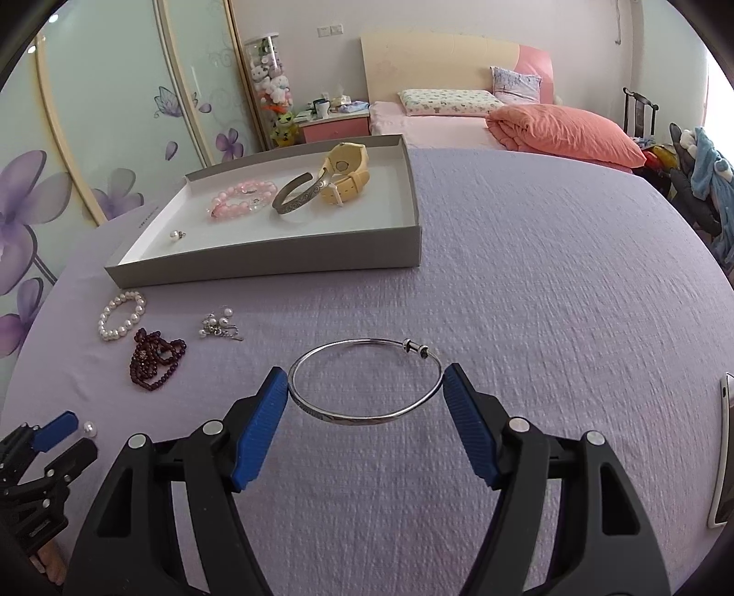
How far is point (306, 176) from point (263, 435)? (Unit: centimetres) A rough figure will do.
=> 27 cm.
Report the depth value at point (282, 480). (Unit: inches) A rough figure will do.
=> 5 in.
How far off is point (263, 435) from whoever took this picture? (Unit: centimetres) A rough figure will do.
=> 8 cm.
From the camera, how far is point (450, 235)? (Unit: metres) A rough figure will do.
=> 0.22 m.
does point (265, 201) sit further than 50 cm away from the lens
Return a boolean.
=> False
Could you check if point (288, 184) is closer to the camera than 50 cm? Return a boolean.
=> True
